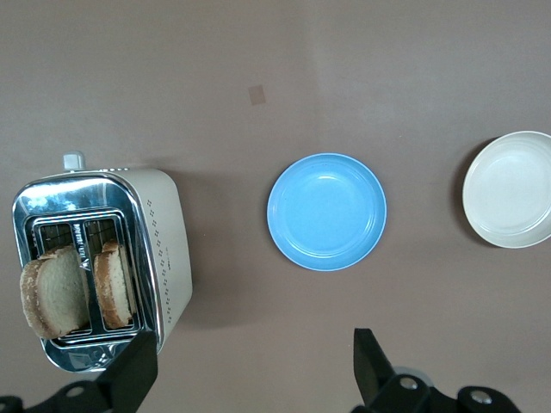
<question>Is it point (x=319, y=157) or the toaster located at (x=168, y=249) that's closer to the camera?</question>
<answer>The toaster located at (x=168, y=249).</answer>
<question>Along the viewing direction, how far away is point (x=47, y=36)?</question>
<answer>Approx. 20.7 in.</answer>
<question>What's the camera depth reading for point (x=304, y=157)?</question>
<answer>Approx. 22.2 in.</answer>
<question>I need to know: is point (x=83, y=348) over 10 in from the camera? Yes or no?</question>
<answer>Yes.</answer>
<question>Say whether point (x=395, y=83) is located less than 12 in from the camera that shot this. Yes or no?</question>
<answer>No.</answer>
